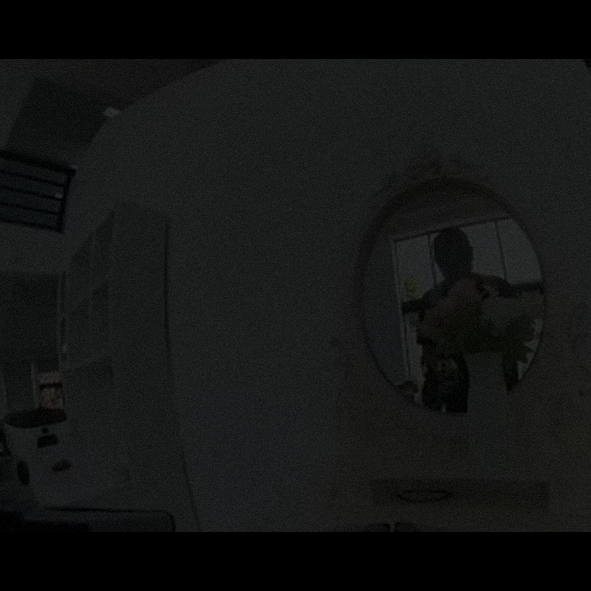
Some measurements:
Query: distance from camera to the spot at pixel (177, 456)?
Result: approximately 121.0 cm
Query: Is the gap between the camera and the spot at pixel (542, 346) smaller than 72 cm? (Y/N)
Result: Y
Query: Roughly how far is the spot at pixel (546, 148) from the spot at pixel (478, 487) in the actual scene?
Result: approximately 81.5 cm
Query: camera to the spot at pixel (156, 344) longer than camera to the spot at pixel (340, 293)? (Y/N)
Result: Y
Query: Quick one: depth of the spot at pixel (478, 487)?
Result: approximately 44.2 cm
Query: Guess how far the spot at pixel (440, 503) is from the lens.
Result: approximately 47.3 cm
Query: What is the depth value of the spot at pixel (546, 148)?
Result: approximately 53.7 cm
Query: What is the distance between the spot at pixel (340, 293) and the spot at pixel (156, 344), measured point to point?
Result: approximately 90.3 cm
